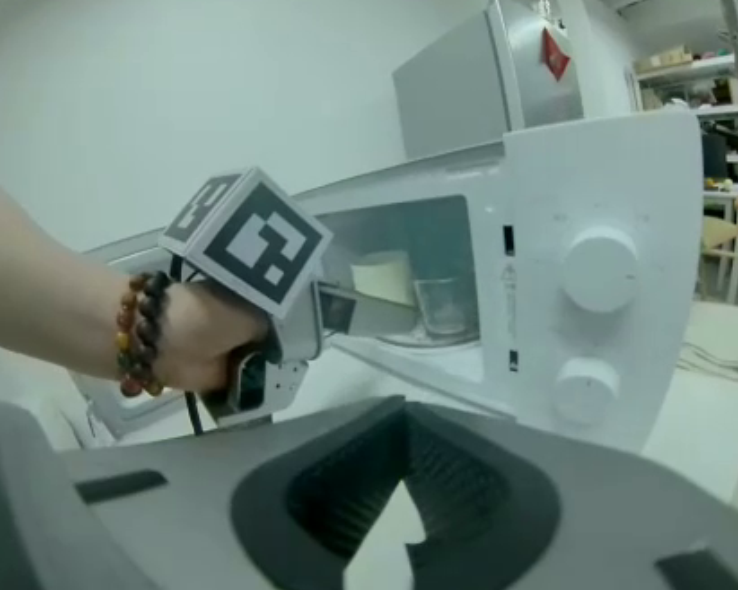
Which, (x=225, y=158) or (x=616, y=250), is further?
(x=225, y=158)

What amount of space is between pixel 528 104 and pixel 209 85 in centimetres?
109.9

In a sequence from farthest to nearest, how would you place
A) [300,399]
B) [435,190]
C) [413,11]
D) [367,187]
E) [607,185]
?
[413,11] → [300,399] → [367,187] → [435,190] → [607,185]

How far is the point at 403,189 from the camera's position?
0.216 metres

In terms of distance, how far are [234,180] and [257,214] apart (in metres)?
0.025

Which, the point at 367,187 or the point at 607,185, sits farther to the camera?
the point at 367,187

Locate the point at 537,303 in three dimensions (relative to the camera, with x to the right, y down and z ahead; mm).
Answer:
(96, 7, 138)

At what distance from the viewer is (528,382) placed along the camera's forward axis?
16.4cm

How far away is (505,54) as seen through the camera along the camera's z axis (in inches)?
18.84

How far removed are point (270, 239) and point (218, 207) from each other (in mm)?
33

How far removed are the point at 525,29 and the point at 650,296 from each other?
889mm

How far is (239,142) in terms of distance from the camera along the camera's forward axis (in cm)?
86.6

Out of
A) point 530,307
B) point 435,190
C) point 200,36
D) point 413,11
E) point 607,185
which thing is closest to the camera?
point 607,185

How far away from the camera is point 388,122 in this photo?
1001 millimetres

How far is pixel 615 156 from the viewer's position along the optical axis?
7.9cm

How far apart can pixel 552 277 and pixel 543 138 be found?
0.072 m

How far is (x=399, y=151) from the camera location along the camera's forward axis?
105.4 centimetres

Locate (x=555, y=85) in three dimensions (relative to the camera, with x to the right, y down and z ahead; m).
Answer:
(0.568, -0.636, 0.558)

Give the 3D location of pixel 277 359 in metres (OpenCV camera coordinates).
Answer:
(-0.057, 0.041, 0.168)

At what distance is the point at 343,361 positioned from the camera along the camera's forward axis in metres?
0.402

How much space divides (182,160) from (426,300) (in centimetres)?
104.3

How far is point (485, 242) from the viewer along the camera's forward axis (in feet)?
0.590

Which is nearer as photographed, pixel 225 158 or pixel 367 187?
pixel 367 187
